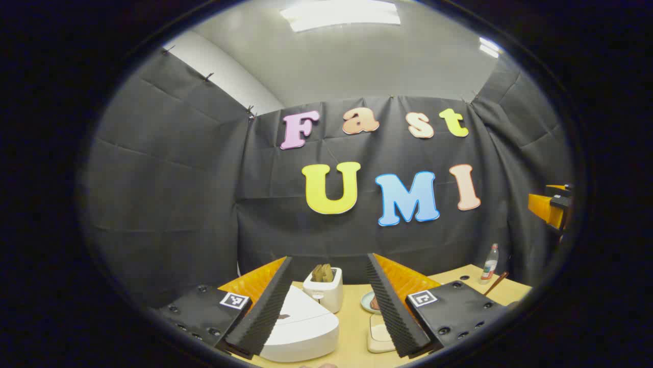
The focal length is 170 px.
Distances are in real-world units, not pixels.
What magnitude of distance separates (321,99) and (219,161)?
8.403ft

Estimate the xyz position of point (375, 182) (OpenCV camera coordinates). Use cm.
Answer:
(26.8, -2.3, 88.0)

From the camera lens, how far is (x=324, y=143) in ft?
3.388

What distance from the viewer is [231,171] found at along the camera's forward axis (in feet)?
3.472

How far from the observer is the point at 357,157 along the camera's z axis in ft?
3.094

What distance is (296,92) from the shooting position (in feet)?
8.666

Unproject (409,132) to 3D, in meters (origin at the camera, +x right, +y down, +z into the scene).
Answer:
(0.522, -0.385, 0.897)

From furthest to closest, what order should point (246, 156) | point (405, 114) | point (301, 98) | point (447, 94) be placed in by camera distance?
point (301, 98) > point (447, 94) > point (246, 156) > point (405, 114)

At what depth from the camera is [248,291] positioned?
83mm

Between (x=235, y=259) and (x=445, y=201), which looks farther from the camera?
(x=235, y=259)

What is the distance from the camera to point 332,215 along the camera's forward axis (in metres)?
0.897

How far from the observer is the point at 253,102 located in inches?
87.49

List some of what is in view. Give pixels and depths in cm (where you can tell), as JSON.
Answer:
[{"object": "small plate", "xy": [368, 302], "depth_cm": 52.0}, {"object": "closed rice cooker", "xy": [301, 326]}, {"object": "white toaster", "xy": [325, 294], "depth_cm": 48.5}]

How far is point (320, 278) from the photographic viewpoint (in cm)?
58.7

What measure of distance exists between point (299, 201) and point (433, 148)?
917mm

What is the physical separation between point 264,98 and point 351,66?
1.717 m

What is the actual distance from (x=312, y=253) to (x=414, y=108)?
1.292 metres

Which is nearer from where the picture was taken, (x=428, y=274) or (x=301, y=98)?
(x=428, y=274)
